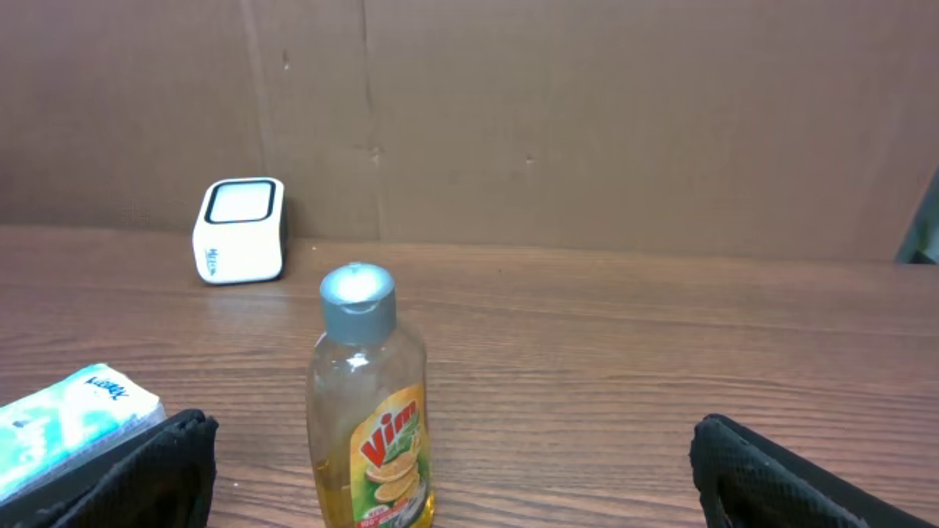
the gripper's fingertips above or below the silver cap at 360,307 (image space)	Below
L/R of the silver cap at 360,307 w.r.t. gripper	Left
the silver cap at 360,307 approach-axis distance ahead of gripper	9 centimeters
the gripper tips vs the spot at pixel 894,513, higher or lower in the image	Higher
